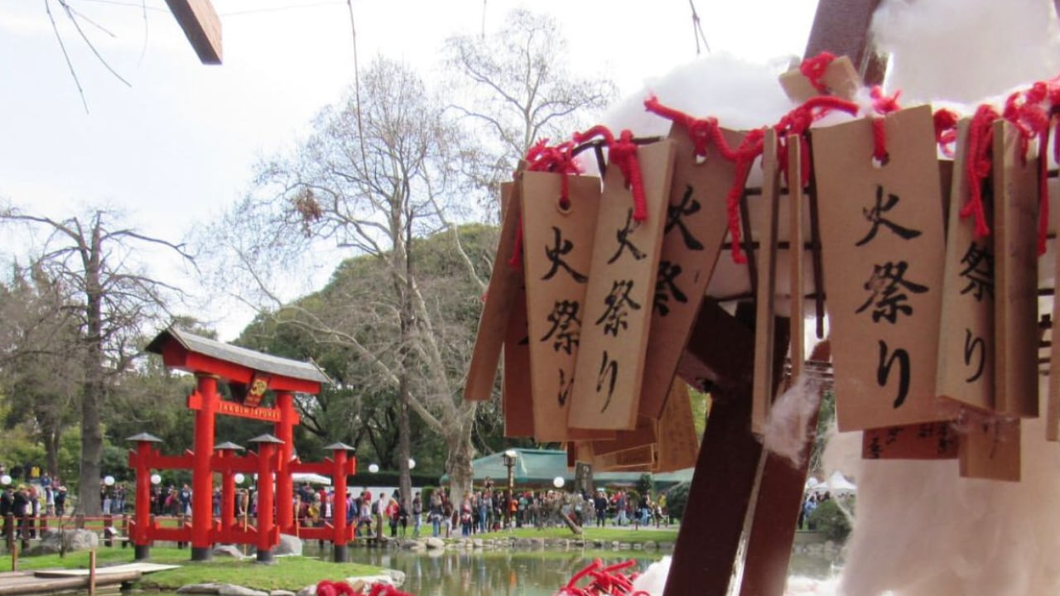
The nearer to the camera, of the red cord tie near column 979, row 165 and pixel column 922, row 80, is the red cord tie near column 979, row 165.
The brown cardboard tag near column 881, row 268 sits 74.1 centimetres from the camera.
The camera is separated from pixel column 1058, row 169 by 73.7 centimetres.
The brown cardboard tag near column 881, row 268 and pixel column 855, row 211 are 3.1 centimetres apart.
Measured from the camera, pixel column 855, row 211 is 74.9 centimetres away.
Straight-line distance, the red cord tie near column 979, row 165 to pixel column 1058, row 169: 4.5 centimetres.
